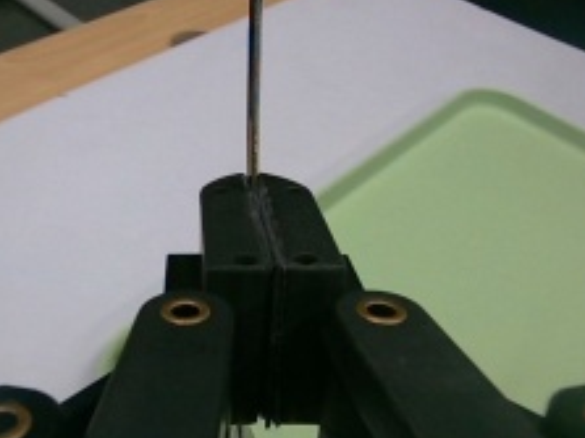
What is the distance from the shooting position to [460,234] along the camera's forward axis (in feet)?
1.165

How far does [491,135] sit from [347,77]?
4.54 inches

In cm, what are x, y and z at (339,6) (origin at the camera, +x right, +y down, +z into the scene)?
(4.1, -19.7, 55.0)

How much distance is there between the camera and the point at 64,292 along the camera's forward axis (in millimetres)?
270

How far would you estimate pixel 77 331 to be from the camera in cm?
25.6

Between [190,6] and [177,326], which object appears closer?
[177,326]

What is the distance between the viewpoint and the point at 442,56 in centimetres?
51.5

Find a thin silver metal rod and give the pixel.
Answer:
[255, 59]

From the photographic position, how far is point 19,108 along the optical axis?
1.278 ft

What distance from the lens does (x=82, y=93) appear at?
1.267ft

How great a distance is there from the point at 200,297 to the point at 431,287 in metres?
0.260

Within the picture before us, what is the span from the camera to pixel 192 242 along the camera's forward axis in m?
0.310

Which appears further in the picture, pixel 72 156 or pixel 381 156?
pixel 381 156

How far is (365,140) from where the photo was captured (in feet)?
1.338

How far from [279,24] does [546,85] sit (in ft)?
0.754

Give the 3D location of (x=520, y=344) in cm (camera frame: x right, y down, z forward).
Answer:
(11.5, 6.5, 30.5)

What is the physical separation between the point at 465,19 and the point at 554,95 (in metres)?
0.125

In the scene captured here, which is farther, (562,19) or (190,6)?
(562,19)
